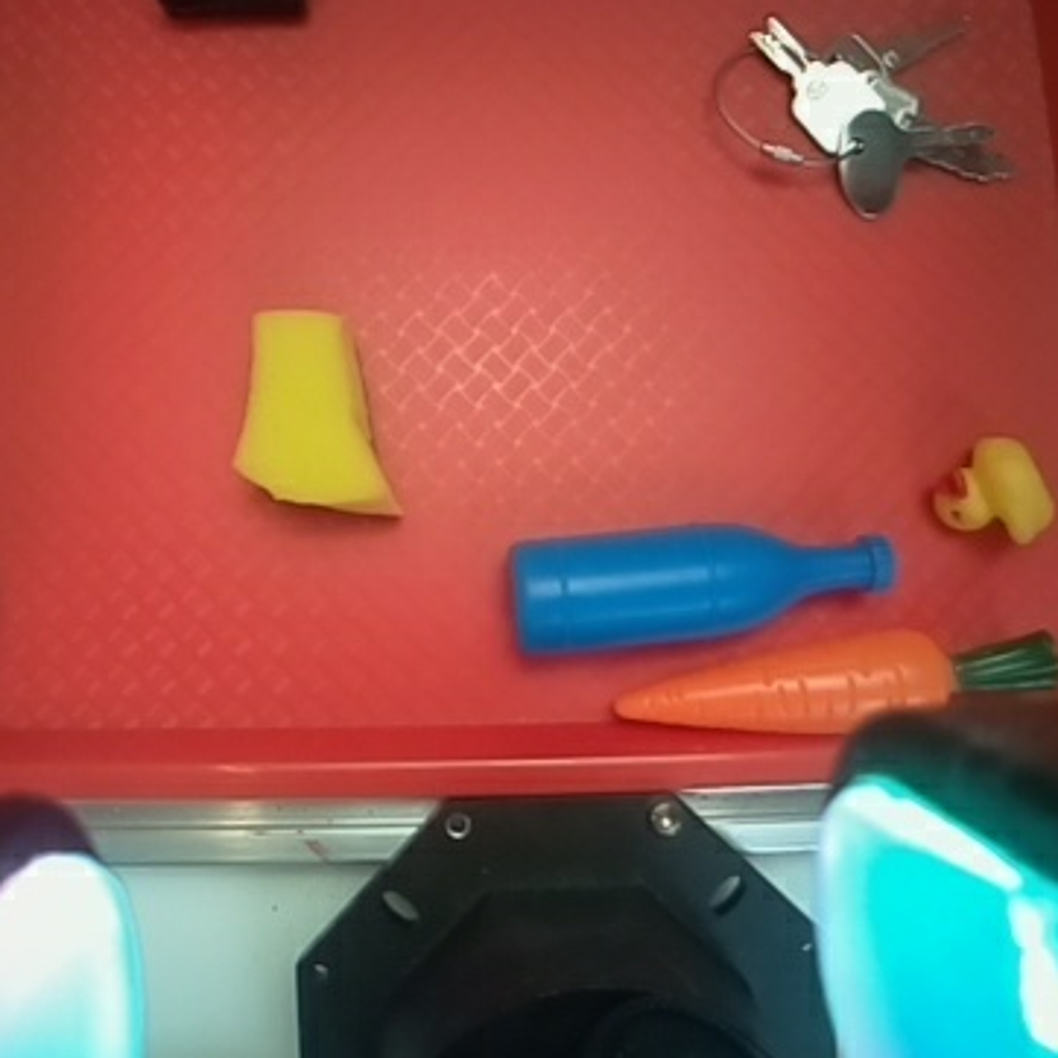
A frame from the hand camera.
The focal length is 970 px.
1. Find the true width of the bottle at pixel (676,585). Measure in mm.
30 millimetres.
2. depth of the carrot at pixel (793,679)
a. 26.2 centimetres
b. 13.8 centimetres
a
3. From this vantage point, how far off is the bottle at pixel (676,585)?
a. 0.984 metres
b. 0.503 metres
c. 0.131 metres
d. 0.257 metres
d
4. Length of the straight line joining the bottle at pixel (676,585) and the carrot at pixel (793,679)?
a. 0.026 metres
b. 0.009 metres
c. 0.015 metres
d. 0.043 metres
d
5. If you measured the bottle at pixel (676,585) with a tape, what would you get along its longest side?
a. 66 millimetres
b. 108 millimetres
b
